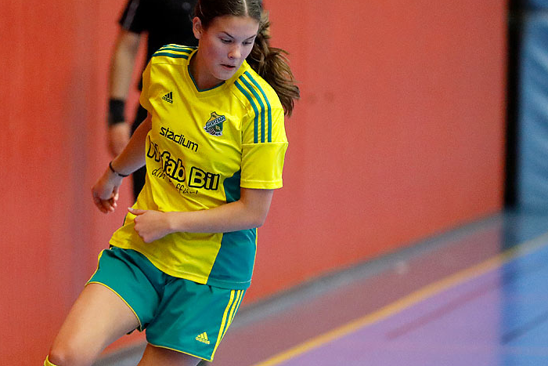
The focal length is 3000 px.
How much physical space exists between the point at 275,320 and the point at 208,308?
920 centimetres

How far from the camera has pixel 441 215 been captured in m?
26.7

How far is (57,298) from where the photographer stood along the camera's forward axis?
14.9m

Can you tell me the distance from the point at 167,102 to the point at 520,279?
40.3 feet

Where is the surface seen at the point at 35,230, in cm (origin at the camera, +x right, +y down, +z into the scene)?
(-115, 23, 1439)

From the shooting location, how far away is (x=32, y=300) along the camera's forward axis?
14.4 meters

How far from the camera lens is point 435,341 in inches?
678

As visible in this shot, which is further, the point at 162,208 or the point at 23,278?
the point at 23,278

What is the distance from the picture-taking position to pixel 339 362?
635 inches

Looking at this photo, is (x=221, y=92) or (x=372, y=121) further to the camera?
(x=372, y=121)

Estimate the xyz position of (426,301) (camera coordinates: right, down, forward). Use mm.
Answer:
(1006, 781, 19837)

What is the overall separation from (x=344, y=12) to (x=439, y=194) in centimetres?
467

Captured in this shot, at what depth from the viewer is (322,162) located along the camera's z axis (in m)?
21.5

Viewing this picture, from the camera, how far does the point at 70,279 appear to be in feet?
49.6

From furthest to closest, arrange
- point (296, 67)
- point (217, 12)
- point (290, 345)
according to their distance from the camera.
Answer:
1. point (296, 67)
2. point (290, 345)
3. point (217, 12)

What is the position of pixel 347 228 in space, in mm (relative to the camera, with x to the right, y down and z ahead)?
(557, 342, 22593)

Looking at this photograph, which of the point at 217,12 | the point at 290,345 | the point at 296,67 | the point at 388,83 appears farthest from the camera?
the point at 388,83

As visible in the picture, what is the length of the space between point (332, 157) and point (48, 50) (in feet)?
25.1

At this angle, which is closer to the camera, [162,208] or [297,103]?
[162,208]

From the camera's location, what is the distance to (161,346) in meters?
9.51

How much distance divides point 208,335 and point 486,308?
9930 mm

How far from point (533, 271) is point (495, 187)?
23.9ft

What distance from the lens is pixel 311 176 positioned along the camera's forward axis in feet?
69.2
